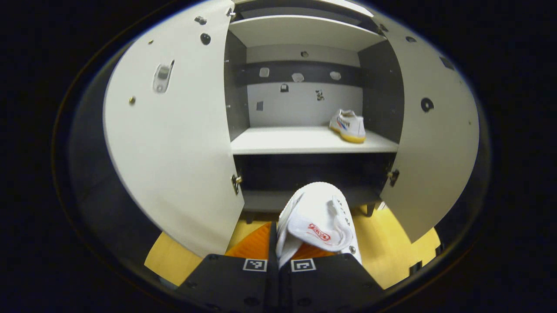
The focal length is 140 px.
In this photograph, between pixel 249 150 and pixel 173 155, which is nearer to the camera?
pixel 173 155

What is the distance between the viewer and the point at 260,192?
1.512 feet

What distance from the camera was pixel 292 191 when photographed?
1.503 ft

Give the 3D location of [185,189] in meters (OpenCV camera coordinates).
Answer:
(-0.138, 0.053, 0.167)

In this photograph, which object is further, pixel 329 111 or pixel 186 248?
pixel 329 111

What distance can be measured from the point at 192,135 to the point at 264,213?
0.456m

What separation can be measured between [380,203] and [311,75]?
65.1cm

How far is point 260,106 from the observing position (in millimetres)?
529

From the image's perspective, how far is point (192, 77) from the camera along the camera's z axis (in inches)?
5.93

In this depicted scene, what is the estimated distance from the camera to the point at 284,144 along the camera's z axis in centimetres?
34.7

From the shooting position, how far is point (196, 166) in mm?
197

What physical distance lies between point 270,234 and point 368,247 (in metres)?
0.458

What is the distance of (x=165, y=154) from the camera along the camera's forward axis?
13.0 centimetres

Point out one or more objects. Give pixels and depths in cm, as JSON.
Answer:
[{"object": "shoe cabinet", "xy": [305, 141], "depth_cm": 36.0}]

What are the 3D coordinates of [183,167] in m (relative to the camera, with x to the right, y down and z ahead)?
(-0.137, 0.015, 0.166)

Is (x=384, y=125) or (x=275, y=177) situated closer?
(x=384, y=125)

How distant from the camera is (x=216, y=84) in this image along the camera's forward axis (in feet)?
0.745

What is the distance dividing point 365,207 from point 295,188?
0.332 meters
